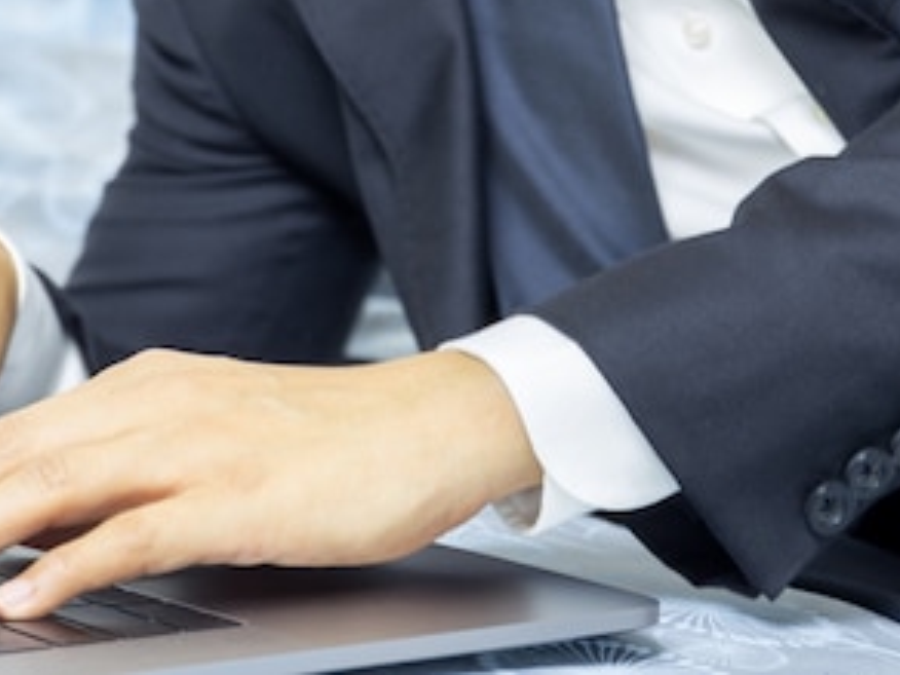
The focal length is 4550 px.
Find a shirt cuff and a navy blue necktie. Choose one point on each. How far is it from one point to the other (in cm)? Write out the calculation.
Shirt cuff: pixel (568, 426), depth ≈ 132.3 cm
Navy blue necktie: pixel (544, 10), depth ≈ 157.4 cm
Difference in the image plane ≈ 12.2 cm
Depth difference = 157.4 - 132.3 = 25.1 cm
Total distance = √(difference in the image plane² + depth difference²) = √(12.2² + 25.1²) = 27.9 cm
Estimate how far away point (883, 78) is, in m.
1.501
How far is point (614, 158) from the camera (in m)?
1.567
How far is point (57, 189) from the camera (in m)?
2.028
